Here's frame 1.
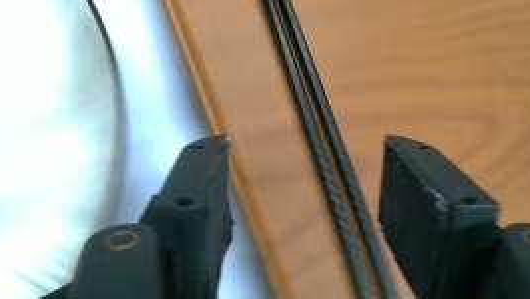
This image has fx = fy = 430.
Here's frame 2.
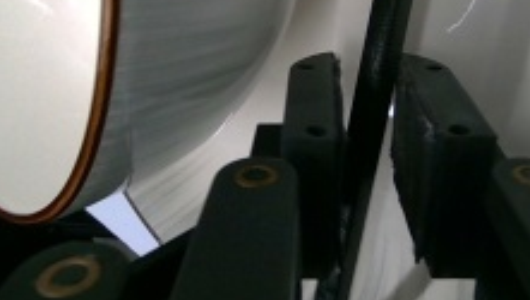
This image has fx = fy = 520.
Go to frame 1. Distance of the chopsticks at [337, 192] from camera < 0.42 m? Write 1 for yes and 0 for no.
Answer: 1
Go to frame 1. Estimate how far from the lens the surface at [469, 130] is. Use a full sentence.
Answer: The range from the camera to the surface at [469, 130] is 0.201 m.
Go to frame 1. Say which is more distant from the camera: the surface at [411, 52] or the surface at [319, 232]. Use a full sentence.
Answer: Of the two, the surface at [411, 52] and the surface at [319, 232], the farther is the surface at [411, 52].
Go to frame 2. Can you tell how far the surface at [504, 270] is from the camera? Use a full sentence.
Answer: The range from the camera to the surface at [504, 270] is 0.068 m.
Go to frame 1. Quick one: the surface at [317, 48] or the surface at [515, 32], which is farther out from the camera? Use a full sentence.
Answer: Given the surface at [515, 32] and the surface at [317, 48], the farther one from the lens is the surface at [515, 32].
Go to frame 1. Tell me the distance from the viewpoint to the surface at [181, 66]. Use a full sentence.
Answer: Measured from the camera, the surface at [181, 66] is 0.167 m away.
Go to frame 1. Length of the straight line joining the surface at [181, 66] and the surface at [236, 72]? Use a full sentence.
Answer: The vector from the surface at [181, 66] to the surface at [236, 72] has a length of 0.021 m.
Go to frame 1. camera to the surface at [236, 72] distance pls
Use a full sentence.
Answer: The surface at [236, 72] lies at roughly 0.171 m from the camera.
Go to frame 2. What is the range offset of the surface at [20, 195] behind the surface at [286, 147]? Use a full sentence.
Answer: The surface at [20, 195] is more remote from the camera than the surface at [286, 147] by 0.032 m.
